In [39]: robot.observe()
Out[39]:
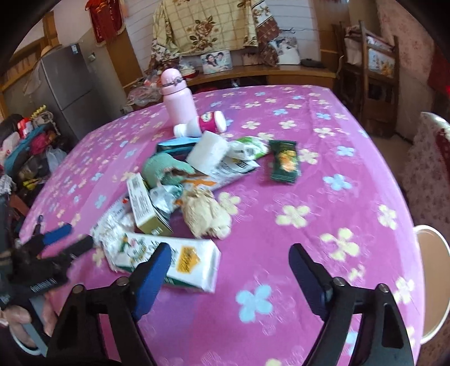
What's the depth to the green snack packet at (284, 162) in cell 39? 23.0 cm
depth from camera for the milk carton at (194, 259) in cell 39 15.3 cm
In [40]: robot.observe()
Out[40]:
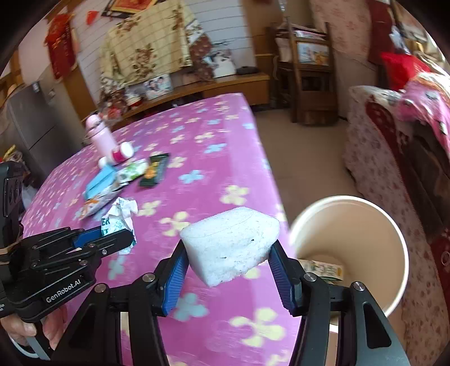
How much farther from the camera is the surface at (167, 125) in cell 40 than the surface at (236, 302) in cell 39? 37.6 cm
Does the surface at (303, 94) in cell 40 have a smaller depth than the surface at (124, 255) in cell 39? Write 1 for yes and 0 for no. 0
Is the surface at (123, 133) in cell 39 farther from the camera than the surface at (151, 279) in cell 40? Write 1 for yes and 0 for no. 1
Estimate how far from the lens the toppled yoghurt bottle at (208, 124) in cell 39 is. 32.8 cm
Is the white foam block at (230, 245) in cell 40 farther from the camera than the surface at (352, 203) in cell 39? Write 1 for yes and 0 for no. 0
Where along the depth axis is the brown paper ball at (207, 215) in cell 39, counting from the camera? 18.0 cm
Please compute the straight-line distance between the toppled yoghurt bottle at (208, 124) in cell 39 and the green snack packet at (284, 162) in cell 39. 18.3 cm
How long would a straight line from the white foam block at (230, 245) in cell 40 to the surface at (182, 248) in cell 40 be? 3.1 cm
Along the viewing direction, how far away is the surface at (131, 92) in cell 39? 118.3 cm
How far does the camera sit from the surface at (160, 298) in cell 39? 16.7 cm
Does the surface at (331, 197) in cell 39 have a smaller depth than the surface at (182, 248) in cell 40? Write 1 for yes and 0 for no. 0
